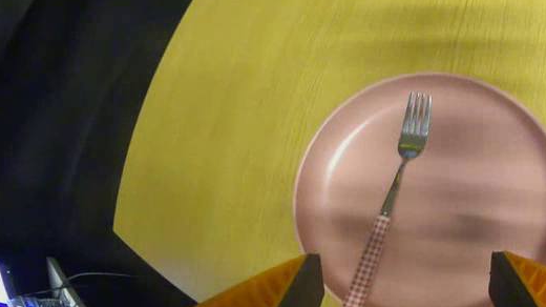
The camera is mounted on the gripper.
is the camera less than 11 cm away from the spot at [309, 215]
(yes/no) Answer: no
What is the depth value of the spot at [131, 79]? Answer: 87.5 cm
So how far away from us is the spot at [249, 230] in this picture? Answer: 33.9 cm
Is the spot at [372, 102] nearer to the camera than the spot at [201, 199], or the other way round? Answer: the spot at [372, 102]
